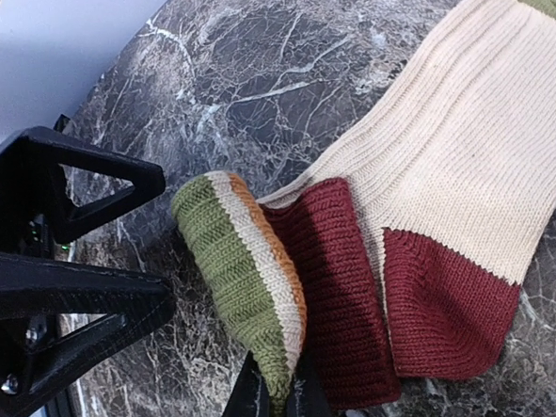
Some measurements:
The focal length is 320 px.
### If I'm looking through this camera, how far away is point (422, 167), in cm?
About 10.0 cm.

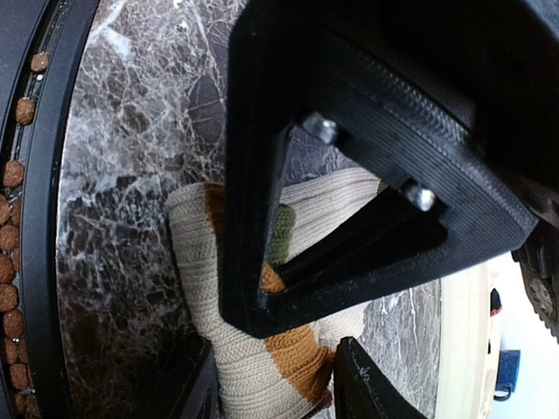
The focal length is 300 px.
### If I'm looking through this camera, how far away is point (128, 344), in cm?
About 7.9 cm.

